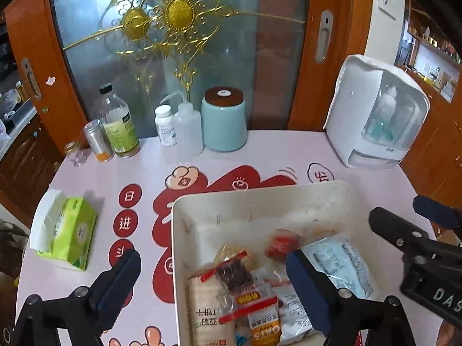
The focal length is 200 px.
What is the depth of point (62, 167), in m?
0.48
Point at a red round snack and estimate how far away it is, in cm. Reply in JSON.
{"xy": [279, 245], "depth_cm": 29.2}
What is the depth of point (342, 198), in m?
0.31
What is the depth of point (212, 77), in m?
0.43
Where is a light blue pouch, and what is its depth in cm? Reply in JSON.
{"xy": [340, 263], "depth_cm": 21.4}
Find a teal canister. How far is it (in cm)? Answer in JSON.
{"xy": [223, 119], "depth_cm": 39.7}
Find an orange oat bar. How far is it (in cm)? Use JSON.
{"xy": [263, 327], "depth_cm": 22.4}
